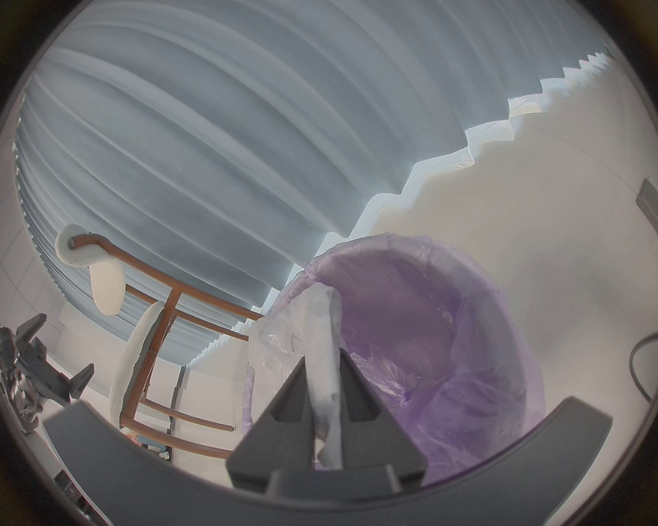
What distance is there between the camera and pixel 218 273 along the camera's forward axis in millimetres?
705

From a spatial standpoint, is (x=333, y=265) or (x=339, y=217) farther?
(x=339, y=217)

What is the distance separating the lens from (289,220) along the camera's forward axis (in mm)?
574

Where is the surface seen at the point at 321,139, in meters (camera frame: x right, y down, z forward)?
(-0.017, -0.333, 0.419)

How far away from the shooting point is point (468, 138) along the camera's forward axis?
33.2 cm

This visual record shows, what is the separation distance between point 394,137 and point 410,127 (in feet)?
0.17

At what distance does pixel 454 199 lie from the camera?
340 millimetres

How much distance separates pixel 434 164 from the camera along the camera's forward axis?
0.43 meters

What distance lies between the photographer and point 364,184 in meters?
0.52

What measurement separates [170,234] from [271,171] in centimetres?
54.8

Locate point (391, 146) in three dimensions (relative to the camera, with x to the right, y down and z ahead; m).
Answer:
(0.168, -0.309, 0.404)

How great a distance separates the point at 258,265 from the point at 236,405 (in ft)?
2.14

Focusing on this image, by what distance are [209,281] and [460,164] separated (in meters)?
0.99

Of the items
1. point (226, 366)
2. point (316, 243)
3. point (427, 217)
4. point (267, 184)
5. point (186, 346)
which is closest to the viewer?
point (427, 217)

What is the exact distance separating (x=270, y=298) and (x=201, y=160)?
651mm

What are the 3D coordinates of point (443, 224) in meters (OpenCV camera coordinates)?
(0.250, -0.084, 0.341)

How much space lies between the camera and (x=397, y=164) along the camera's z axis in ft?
1.38

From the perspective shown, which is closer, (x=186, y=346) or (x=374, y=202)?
(x=374, y=202)

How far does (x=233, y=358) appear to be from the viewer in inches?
33.99

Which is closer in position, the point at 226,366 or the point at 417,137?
the point at 417,137

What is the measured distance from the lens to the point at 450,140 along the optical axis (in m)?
0.35

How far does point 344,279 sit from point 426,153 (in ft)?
1.67

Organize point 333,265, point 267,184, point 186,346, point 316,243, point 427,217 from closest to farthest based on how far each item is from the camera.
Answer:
point 333,265
point 427,217
point 267,184
point 316,243
point 186,346
